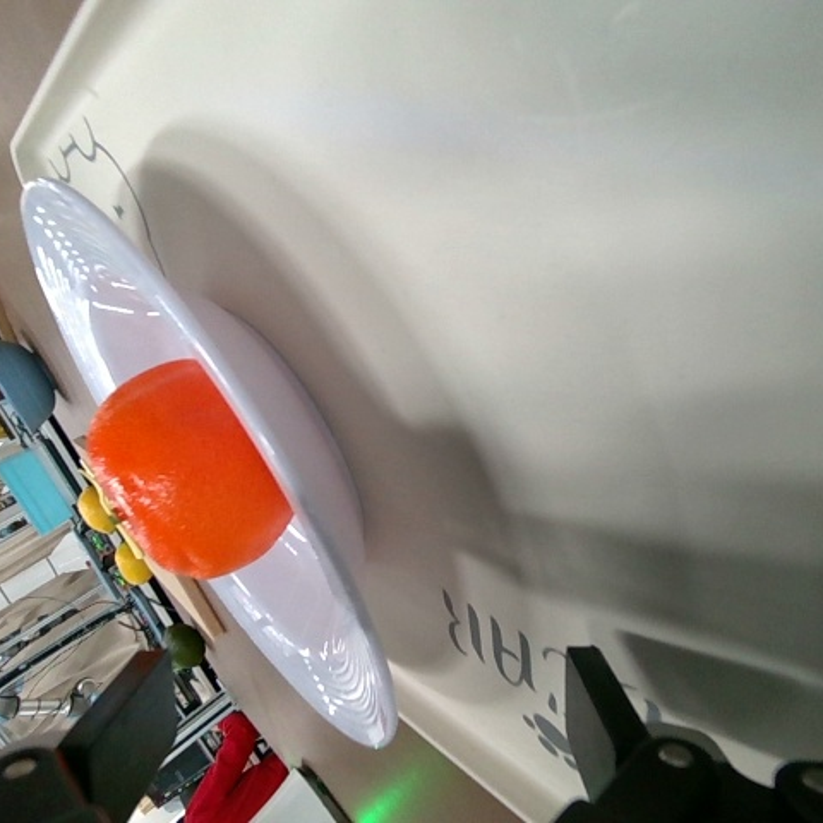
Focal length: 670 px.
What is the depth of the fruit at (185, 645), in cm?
116.9
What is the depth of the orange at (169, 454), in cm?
21.9
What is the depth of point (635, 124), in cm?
8.4
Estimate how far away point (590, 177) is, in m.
0.093
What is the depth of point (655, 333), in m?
0.098
